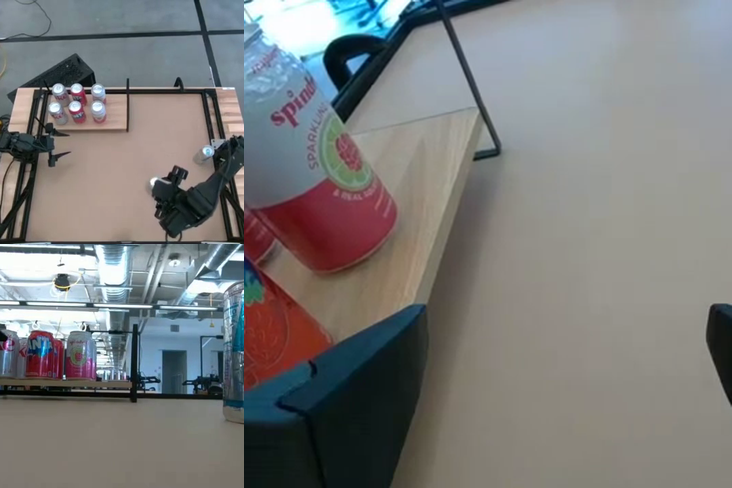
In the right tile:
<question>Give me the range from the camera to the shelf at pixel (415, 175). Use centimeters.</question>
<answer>Roughly 32.7 cm from the viewpoint.</answer>
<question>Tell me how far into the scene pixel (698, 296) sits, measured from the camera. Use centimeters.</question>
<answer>I'd estimate 22.8 cm.</answer>
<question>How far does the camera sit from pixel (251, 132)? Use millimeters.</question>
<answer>Depth: 204 mm.</answer>
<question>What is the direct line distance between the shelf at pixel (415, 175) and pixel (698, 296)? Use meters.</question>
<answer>Roughly 0.207 m.</answer>
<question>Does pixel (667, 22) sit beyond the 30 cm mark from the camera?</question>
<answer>yes</answer>
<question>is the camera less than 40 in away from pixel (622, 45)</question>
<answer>yes</answer>
